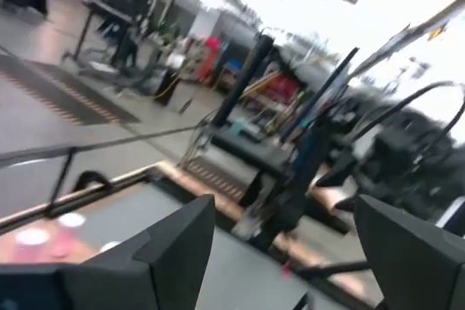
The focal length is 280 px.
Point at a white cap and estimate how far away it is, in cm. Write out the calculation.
Location: (71, 220)
Edge pixels: (58, 220), (84, 220)
Span in the image = 84 − 58 = 26 px
Real span ≈ 3.4 cm
Depth = focal length × real span ÷ span in the image = 280 × 3.4 ÷ 26 = 36.6 cm
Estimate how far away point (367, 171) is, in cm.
41.9
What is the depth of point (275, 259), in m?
0.71
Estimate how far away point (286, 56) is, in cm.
109.1
